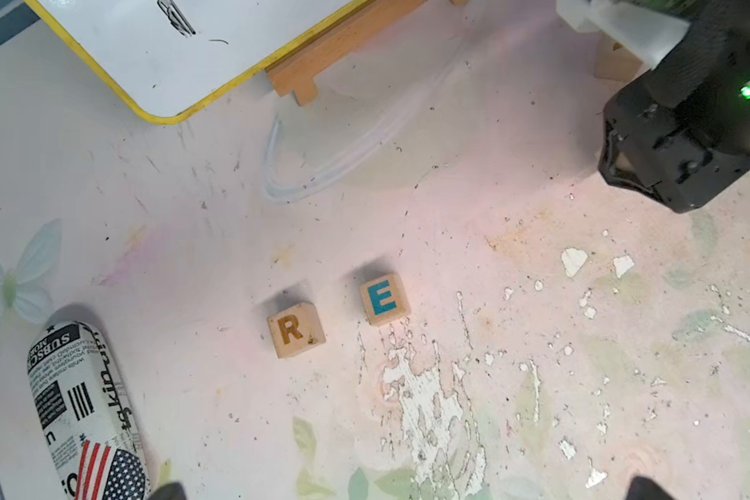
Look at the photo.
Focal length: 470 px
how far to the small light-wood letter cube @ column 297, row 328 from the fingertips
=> 260 millimeters
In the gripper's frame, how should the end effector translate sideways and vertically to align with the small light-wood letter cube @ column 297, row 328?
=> 79 millimeters to the left; 132 millimeters down
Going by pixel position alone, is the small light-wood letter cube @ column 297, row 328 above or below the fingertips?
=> above
